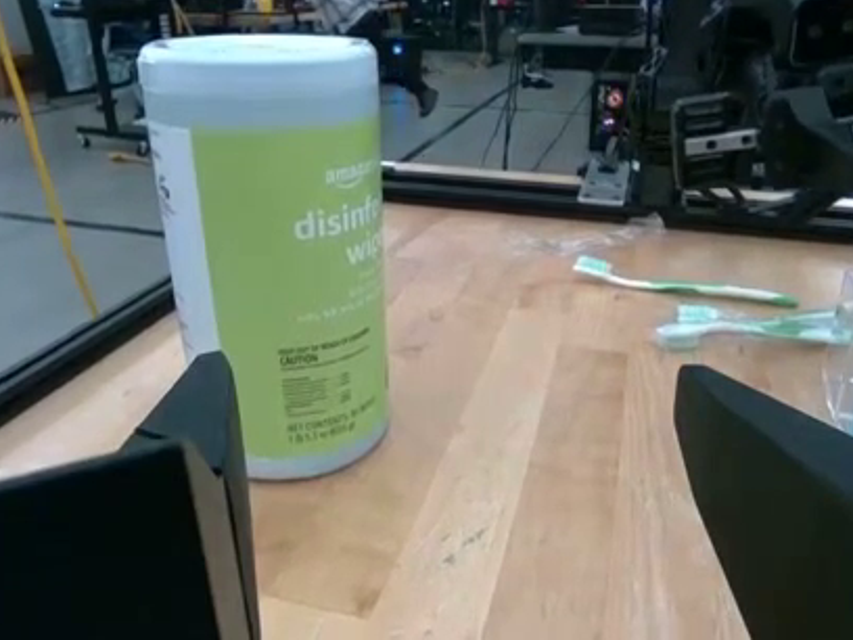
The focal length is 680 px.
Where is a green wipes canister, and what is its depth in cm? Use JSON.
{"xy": [260, 99], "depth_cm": 27.1}
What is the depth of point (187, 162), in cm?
28.4
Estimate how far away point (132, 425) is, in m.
0.390
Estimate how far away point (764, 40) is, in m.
0.490
